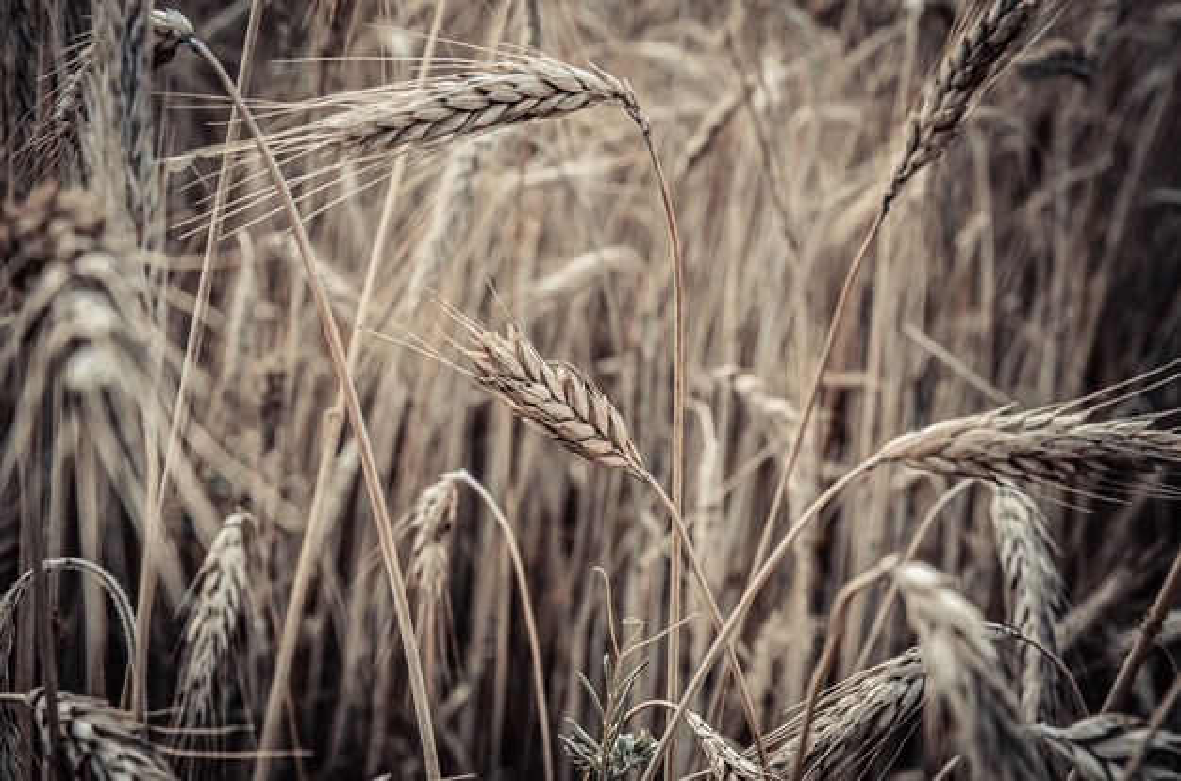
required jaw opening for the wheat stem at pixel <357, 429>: 0.3 centimeters
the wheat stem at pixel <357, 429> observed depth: 31.8 centimeters
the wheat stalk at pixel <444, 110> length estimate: 13.6 centimeters
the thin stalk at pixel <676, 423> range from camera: 35.4 centimeters
